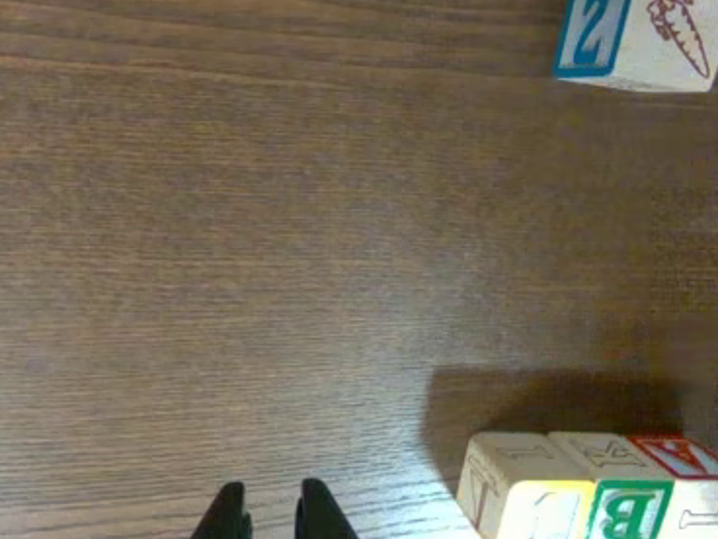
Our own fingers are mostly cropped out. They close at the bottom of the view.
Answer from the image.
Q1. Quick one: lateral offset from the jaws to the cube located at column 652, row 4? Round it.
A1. For the cube located at column 652, row 4: 10 cm to the right.

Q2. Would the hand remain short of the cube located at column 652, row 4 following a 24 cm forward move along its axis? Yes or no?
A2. no

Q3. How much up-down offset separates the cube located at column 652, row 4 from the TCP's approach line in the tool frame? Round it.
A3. 7 cm up.

